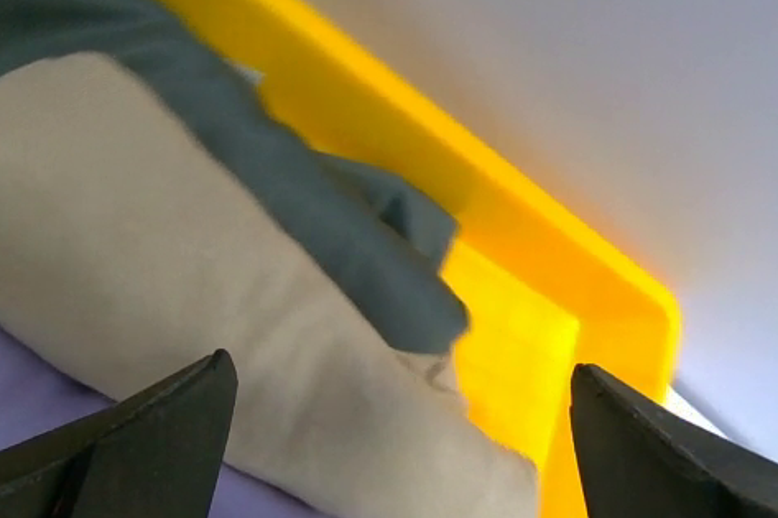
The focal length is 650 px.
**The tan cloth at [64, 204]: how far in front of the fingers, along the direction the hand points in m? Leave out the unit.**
0.038

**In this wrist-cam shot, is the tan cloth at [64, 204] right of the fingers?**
No

